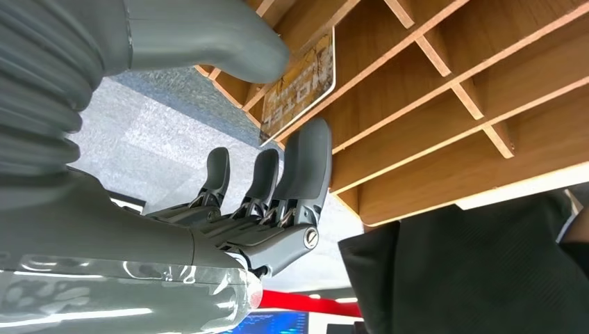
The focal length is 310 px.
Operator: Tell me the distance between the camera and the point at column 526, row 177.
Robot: Approx. 0.127 m.
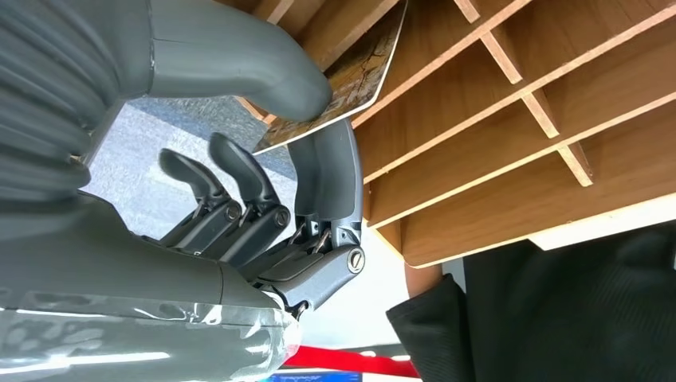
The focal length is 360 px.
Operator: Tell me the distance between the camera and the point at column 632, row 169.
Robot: Approx. 0.125 m.
